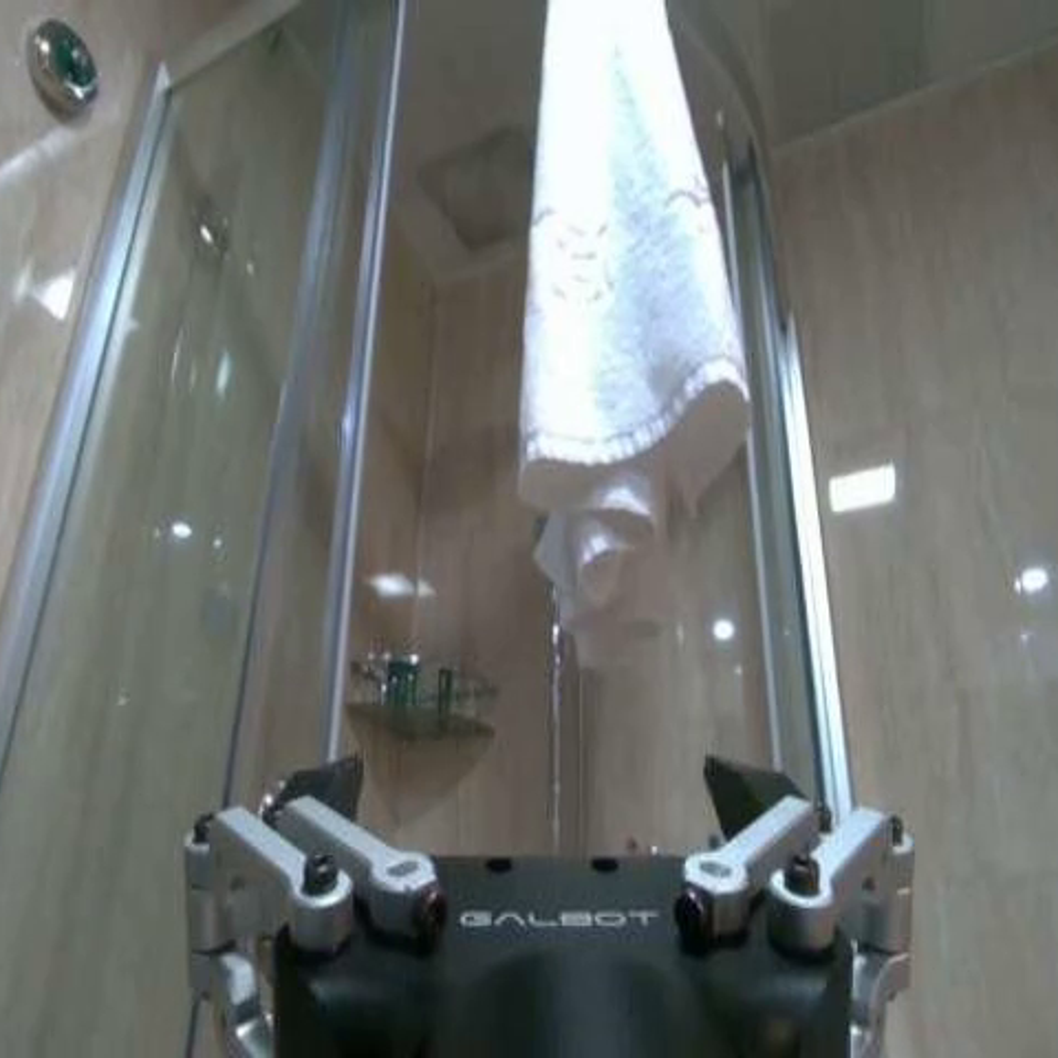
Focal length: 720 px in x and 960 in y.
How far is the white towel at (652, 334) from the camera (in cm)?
63.2
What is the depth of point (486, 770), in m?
1.43
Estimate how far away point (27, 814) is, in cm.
76.2
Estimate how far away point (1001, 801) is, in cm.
104.5
